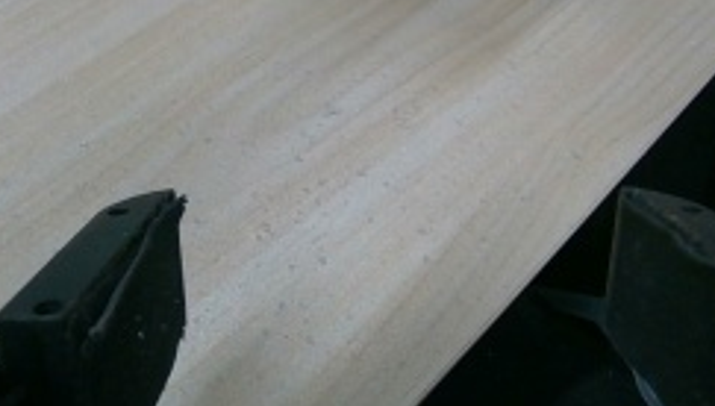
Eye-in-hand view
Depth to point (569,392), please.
21.7 centimeters
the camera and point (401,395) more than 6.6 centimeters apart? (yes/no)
yes
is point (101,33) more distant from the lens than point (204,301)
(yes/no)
yes
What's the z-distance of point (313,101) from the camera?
15.3 centimeters
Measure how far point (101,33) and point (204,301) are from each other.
7.7 centimeters
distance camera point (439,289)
13.4 centimeters
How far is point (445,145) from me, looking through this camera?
15.0 centimeters
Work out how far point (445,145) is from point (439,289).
3.6 centimeters
